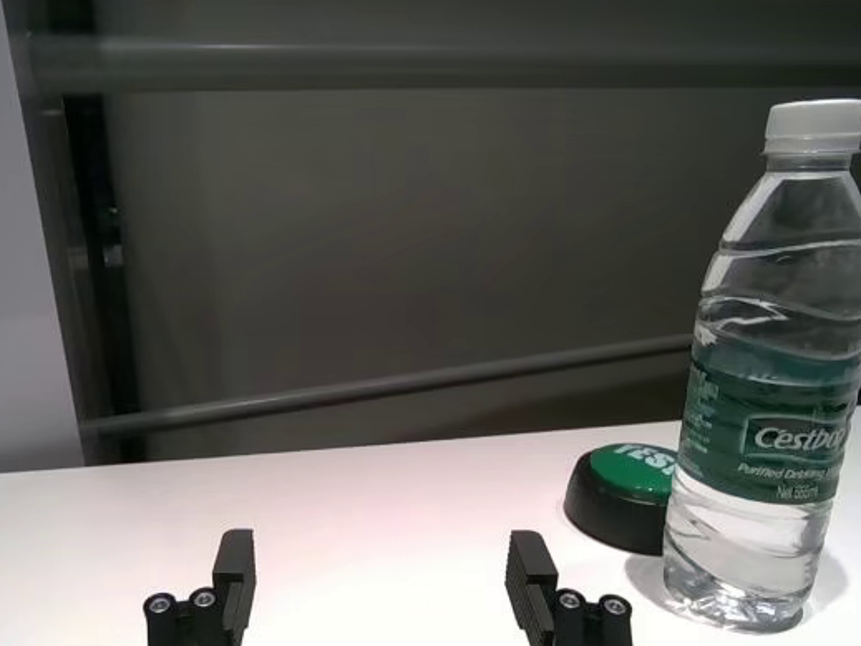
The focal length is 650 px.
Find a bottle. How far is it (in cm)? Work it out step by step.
Position in the image: (768, 392)
Edge pixels: (723, 627), (828, 100)
Size in pixels = √((828 - 723)² + (627 - 100)²) = 537 px
Actual size ≈ 22.2 cm
Depth = focal length × actual size / size in pixels = 650 × 22.2 / 537 = 26.9 cm
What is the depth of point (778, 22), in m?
0.958
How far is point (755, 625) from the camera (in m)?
0.288
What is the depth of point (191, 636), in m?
0.145
